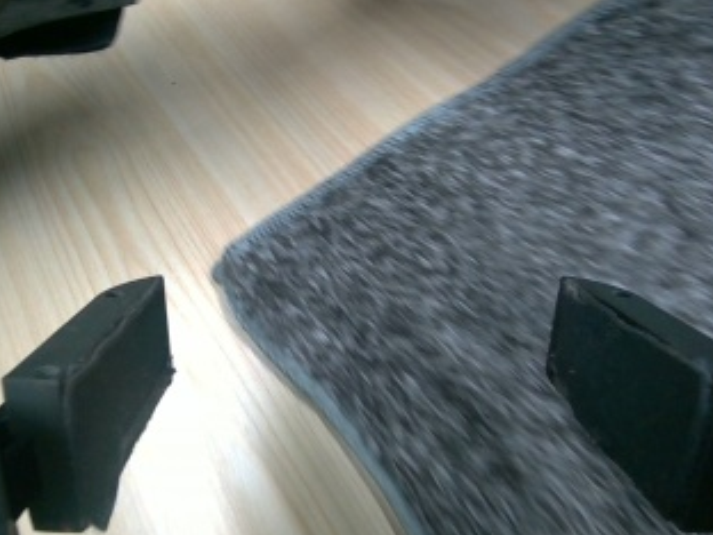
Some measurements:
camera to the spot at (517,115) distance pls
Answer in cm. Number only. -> 17.5
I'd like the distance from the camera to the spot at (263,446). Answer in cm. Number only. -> 13.4
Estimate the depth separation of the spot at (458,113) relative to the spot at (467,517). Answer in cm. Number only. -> 5.2
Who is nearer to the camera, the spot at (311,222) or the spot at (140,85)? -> spot at (311,222)
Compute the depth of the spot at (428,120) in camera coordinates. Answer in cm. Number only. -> 17.6
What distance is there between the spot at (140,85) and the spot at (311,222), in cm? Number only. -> 9.6
